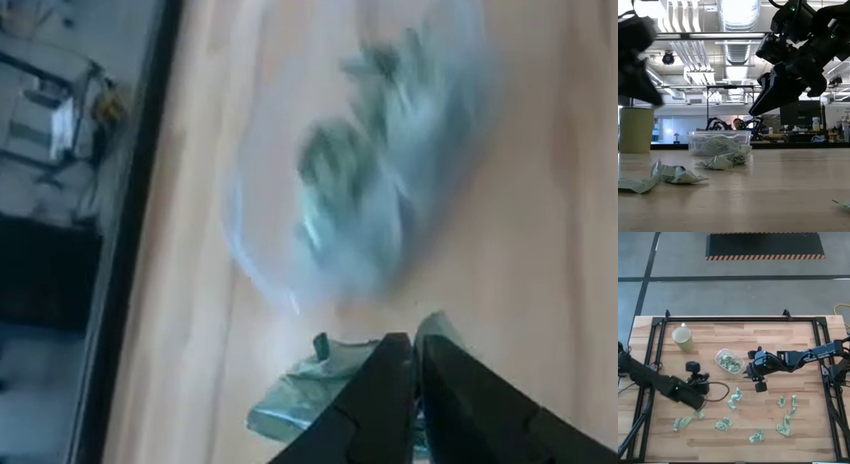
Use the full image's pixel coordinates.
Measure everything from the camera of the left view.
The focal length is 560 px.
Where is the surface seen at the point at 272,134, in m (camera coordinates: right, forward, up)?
(-0.021, 0.348, 0.059)

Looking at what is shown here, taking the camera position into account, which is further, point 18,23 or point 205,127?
point 18,23

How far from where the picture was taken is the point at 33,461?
2.717 m

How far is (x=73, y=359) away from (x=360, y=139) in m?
2.749

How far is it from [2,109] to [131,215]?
3770 millimetres

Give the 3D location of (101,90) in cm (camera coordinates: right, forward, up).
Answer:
(-108.5, 311.7, 74.0)

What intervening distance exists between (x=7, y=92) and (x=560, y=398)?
4130 millimetres

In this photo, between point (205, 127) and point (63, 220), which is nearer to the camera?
point (205, 127)

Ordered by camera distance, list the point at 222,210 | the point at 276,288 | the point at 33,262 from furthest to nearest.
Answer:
the point at 33,262 → the point at 222,210 → the point at 276,288

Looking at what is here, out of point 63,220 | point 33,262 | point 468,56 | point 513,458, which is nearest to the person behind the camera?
point 513,458

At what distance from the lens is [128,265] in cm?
44.6

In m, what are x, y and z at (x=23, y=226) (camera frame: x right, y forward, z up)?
(-1.192, 2.485, 0.022)

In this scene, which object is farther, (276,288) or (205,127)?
(205,127)

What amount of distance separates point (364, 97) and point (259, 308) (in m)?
0.134

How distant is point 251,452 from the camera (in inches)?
11.33

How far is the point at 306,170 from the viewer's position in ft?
0.831

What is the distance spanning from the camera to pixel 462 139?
22.1 centimetres

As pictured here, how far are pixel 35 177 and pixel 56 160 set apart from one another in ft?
0.887

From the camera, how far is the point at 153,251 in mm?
431

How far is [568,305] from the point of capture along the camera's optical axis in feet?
0.596

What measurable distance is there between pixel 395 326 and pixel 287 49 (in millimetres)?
204

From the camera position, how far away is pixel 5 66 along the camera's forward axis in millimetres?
3513

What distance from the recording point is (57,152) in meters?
3.122
